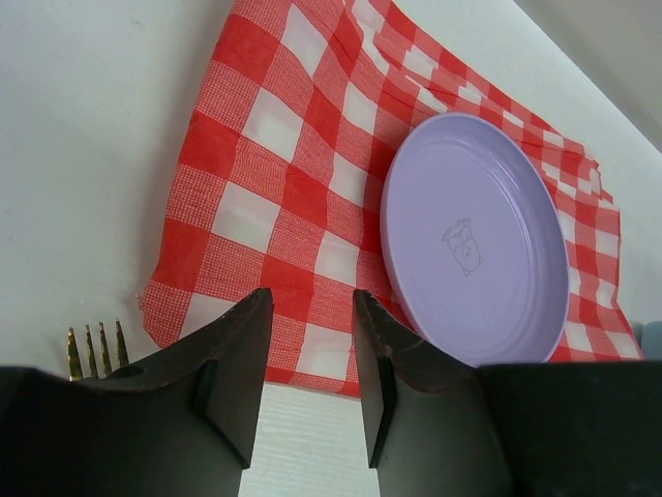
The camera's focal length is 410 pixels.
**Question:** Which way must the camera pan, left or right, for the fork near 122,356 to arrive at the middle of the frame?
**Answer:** left

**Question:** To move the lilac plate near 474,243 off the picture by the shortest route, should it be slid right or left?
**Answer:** right

